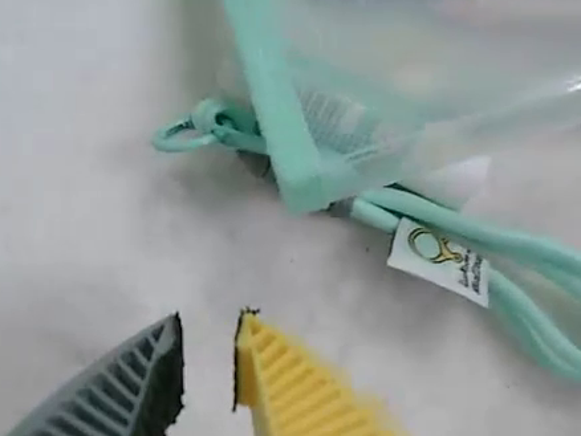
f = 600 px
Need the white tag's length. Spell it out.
Three centimetres

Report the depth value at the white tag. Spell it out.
Seventeen centimetres

